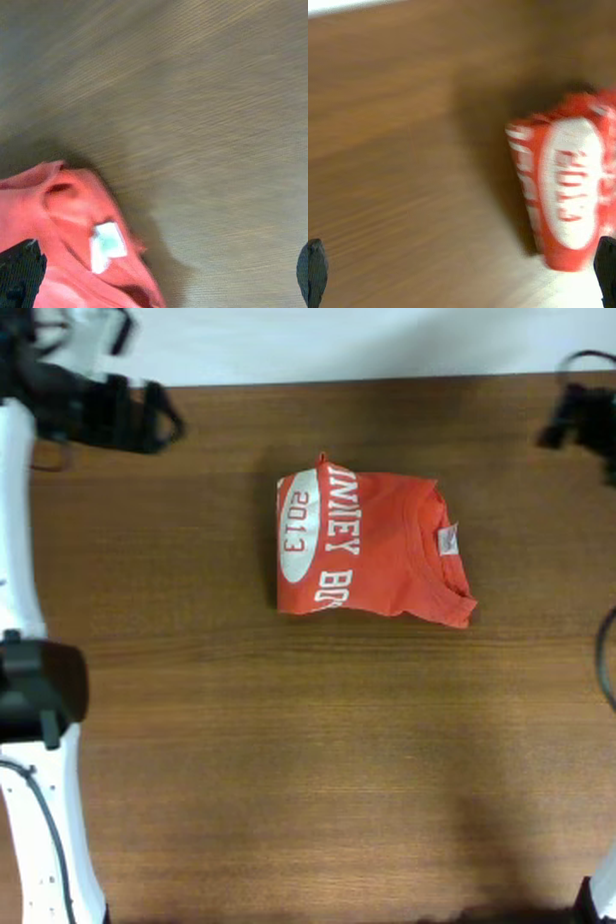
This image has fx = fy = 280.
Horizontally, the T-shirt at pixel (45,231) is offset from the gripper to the left.
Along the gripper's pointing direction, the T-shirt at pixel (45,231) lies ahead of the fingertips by 12.7 cm.
